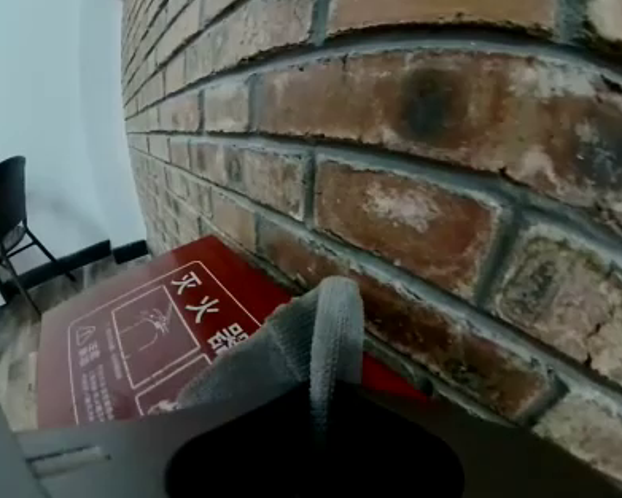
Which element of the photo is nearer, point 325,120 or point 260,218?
point 325,120

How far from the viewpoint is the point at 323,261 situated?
0.17 metres

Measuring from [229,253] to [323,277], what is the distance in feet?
0.32

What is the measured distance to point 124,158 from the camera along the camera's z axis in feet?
3.25

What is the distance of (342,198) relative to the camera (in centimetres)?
14.3

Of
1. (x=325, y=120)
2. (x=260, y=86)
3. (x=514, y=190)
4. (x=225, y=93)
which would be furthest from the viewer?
(x=225, y=93)

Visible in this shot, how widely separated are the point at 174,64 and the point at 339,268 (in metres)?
0.39

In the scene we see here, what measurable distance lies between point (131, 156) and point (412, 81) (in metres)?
1.26

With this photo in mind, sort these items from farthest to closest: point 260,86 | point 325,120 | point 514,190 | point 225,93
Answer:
point 225,93 > point 260,86 > point 325,120 > point 514,190

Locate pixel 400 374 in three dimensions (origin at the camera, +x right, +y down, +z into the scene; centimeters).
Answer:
(6.2, 8.7, 14.8)

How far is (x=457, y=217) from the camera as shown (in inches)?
3.78

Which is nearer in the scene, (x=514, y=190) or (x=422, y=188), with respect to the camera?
(x=514, y=190)

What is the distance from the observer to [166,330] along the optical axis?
0.472 feet

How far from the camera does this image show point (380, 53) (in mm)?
96

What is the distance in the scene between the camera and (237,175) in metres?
0.23

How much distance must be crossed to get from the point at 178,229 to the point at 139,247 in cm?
96.8

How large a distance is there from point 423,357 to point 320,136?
15.0cm

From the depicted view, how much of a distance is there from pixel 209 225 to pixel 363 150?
27.9 centimetres

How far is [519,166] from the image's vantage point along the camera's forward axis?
71 mm

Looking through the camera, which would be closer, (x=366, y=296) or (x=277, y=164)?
(x=366, y=296)

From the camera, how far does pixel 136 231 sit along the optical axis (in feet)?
3.84

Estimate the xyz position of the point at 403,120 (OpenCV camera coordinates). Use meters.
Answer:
(0.042, -0.061, 0.101)

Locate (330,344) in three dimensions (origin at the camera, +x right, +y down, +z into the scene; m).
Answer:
(0.008, 0.039, 0.092)
